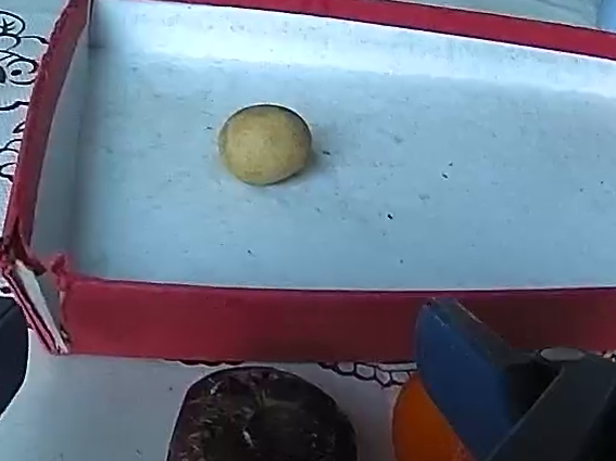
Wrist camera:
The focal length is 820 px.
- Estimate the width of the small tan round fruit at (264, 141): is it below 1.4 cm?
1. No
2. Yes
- 1
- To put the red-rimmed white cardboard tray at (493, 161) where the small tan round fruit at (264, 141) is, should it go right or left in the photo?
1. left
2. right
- 1
